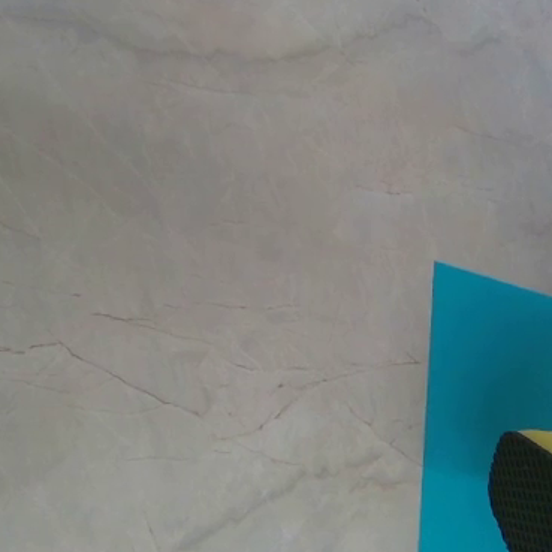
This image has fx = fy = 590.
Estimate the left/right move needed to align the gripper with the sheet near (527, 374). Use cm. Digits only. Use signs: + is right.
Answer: 17.3
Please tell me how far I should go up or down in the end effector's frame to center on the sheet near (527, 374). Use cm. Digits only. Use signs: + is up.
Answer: -12.5
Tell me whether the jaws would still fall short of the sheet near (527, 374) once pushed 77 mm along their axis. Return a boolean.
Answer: true
